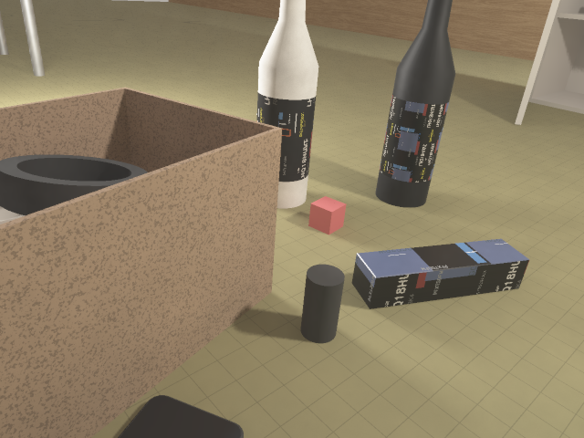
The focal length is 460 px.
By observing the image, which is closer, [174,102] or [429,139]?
[174,102]

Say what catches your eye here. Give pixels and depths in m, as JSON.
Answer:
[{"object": "block", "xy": [327, 214], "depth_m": 0.566}, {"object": "cylinder", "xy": [321, 303], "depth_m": 0.381}, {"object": "box", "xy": [437, 272], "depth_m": 0.451}]

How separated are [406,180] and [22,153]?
46.9cm

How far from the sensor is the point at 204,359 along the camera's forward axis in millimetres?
374

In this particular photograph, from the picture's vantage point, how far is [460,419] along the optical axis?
13.44 inches

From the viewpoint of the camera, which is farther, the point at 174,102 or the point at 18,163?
the point at 174,102

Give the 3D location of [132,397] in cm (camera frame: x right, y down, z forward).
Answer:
(-11.5, 12.9, 32.8)

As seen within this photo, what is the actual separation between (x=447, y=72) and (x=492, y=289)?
0.278 meters

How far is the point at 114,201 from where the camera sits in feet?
0.849

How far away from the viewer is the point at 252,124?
0.394 meters

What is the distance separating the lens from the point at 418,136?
2.015 ft

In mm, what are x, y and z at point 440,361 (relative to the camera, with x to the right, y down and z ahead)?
(127, 122, 393)

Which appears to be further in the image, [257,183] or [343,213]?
[343,213]

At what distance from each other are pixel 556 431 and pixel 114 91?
1.597 ft

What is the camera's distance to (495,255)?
1.583 ft

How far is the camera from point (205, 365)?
1.209 ft

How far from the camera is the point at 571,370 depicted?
39.6 centimetres

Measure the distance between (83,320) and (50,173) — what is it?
14.4 centimetres
